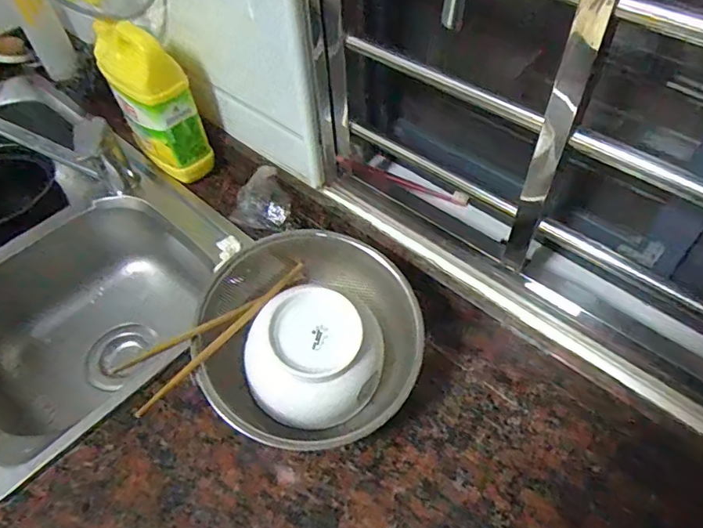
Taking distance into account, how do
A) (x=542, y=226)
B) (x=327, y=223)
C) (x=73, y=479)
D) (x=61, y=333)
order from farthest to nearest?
1. (x=61, y=333)
2. (x=327, y=223)
3. (x=73, y=479)
4. (x=542, y=226)

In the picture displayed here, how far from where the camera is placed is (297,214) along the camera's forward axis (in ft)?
2.31

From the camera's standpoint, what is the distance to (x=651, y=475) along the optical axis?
48.6 cm

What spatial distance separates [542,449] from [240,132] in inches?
21.72

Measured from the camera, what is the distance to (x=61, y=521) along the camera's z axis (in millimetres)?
504

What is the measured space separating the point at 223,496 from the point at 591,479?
36.3 cm

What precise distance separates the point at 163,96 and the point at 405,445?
51.0 cm

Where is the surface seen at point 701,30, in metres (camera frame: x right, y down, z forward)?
(0.217, -0.144, 0.316)

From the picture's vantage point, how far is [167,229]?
84.7cm

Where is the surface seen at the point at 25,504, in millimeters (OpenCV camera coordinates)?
(-325, 240, 514)

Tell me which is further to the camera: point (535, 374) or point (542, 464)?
point (535, 374)

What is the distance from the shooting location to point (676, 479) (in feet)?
1.57

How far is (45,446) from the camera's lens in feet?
1.79

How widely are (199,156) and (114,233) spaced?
0.21m

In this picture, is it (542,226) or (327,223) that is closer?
(542,226)

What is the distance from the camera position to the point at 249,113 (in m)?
0.71

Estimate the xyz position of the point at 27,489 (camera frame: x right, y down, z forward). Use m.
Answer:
(-0.328, 0.228, 0.521)

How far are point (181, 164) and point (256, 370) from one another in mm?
365

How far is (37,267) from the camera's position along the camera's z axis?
30.22 inches

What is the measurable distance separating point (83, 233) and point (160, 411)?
1.255ft

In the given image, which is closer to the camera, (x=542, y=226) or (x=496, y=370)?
(x=542, y=226)

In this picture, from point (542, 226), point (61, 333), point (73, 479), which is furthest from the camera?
point (61, 333)

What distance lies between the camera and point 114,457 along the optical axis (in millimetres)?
539
